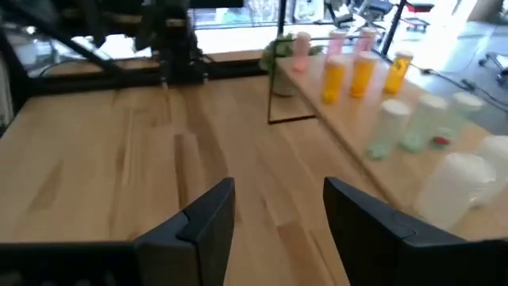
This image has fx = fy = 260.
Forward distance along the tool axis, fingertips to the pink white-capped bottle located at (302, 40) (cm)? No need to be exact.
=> 34 cm
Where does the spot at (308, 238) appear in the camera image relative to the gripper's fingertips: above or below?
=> below
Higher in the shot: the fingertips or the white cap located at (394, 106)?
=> the white cap located at (394, 106)
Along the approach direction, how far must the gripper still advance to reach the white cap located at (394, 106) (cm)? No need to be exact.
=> 15 cm
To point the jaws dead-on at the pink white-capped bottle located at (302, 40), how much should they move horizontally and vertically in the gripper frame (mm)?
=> right 59 mm, up 65 mm
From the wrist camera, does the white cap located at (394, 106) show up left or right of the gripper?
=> right
